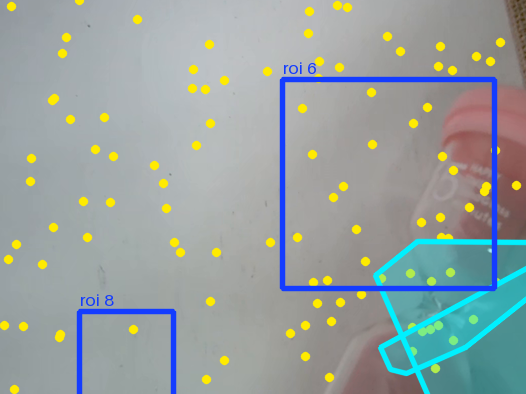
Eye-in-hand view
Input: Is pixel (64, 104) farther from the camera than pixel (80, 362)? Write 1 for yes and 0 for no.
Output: 1
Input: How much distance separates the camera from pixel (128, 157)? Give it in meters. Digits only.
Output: 0.193
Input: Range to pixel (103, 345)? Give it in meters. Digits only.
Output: 0.164
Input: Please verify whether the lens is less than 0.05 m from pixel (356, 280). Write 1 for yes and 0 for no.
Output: 0
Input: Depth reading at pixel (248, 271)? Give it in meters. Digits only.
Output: 0.137
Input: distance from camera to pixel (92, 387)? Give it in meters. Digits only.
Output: 0.160
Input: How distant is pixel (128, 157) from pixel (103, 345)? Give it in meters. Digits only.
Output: 0.081
